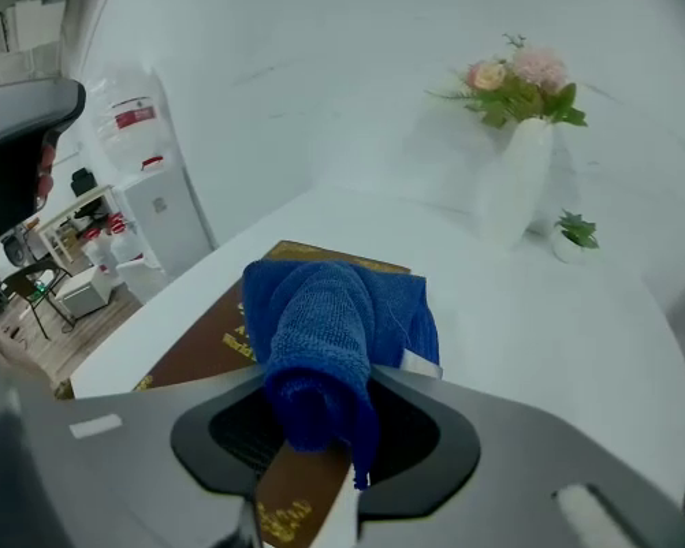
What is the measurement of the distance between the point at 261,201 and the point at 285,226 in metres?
0.353

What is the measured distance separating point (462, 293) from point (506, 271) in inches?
4.05

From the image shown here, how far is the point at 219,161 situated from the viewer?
23.54 inches

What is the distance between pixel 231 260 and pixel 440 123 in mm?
440

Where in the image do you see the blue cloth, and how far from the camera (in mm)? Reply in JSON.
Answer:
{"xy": [326, 331], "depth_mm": 91}

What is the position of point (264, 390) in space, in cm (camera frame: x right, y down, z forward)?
(-3.3, 5.0, 7.9)

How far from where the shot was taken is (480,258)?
0.289m

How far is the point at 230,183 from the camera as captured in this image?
0.641 meters

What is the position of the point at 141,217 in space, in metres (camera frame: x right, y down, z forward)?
(-0.809, -0.222, 0.602)

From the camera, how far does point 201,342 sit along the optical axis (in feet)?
0.450

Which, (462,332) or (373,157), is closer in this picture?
(462,332)

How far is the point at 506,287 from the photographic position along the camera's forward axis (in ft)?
0.800

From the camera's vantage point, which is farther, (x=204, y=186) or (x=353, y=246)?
(x=204, y=186)

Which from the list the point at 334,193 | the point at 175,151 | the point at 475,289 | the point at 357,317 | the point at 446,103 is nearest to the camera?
the point at 357,317

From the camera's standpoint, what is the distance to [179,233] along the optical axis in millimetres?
772

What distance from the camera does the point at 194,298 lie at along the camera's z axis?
0.227 m

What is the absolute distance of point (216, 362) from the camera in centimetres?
12.6

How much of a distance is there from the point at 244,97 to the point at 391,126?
416 millimetres
